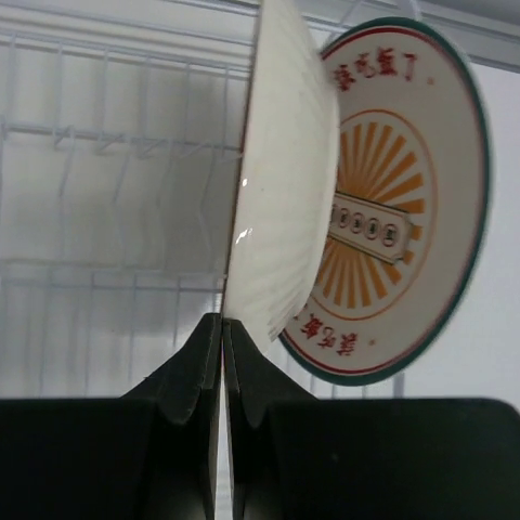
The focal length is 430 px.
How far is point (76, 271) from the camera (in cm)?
32.3
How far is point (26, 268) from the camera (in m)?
0.315
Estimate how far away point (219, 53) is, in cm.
35.0
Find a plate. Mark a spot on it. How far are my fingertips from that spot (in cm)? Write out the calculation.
Where the fingertips would meet: pixel (218, 327), depth ~ 14.9 cm
Plate: pixel (410, 206), depth ~ 22.8 cm
Ahead = object depth - fingertip depth = 22.8 - 14.9 = 7.9 cm
Right of the fingertips ~ 10.1 cm
Down from the fingertips ~ -5.3 cm
Straight-line distance = sqrt(ahead**2 + right**2 + down**2) = sqrt(7.9**2 + 10.1**2 + (-5.3)**2) = 13.9 cm
